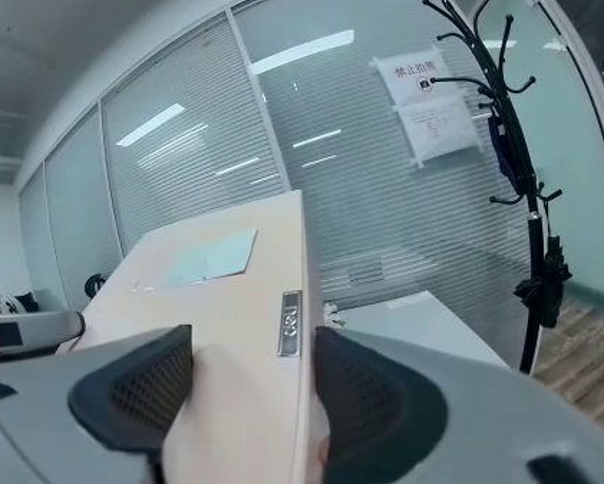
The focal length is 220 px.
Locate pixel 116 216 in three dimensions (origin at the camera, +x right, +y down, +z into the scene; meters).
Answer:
(-1.107, -0.141, 0.995)

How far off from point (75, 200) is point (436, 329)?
217.0cm

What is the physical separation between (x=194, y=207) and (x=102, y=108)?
110.4cm

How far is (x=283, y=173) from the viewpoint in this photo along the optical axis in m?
0.849

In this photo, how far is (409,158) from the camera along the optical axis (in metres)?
0.799

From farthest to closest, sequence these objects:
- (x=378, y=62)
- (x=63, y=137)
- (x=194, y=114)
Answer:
(x=63, y=137)
(x=194, y=114)
(x=378, y=62)

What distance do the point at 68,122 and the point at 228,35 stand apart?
1591 mm

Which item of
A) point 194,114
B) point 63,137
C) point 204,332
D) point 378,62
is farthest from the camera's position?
point 63,137

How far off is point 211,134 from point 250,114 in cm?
20.8

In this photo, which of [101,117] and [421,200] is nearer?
[421,200]

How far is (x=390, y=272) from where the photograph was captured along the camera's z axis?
34.44 inches

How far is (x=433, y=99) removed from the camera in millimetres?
733

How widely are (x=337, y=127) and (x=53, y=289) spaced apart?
2710 mm

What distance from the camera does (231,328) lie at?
11.7cm

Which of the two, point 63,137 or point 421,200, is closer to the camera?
point 421,200

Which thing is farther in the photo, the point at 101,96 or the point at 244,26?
the point at 101,96

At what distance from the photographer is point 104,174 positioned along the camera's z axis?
0.964 m

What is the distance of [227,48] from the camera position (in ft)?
2.613

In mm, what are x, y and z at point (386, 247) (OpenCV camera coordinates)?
(334, 25, 863)

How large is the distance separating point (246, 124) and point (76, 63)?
205.5 centimetres

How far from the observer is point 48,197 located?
1.093 meters

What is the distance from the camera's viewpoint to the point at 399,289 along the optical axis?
0.879m

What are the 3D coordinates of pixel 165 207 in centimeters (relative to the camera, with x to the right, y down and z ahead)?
(-69.0, -17.2, 94.8)
